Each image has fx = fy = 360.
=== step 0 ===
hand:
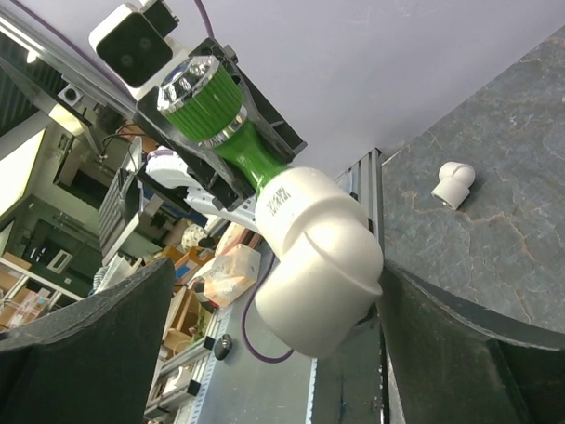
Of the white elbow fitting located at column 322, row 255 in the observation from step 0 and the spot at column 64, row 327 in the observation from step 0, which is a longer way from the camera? The white elbow fitting located at column 322, row 255 in the observation from step 0.
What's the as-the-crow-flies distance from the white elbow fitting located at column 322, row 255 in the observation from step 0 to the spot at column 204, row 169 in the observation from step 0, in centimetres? Approximately 16.5 cm.
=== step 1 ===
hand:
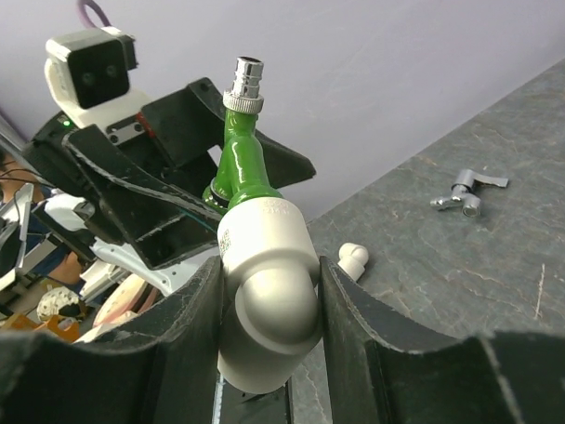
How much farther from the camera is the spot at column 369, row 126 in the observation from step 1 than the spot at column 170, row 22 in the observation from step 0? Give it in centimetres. 47.3 cm.
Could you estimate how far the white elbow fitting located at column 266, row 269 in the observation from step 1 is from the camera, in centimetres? Approximately 12.8 cm.
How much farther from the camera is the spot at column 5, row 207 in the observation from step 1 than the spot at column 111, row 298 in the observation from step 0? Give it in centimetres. 61.3 cm.
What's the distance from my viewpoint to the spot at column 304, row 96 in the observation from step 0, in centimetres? Approximately 73.1 cm.
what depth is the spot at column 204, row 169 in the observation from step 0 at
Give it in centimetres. Approximately 25.6 cm.
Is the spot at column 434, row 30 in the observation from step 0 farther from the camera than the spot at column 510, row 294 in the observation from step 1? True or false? True.
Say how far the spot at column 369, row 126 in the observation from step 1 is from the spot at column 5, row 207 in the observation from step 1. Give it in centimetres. Approximately 74.7 cm.
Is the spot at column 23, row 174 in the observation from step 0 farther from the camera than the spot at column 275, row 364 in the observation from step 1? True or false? True.
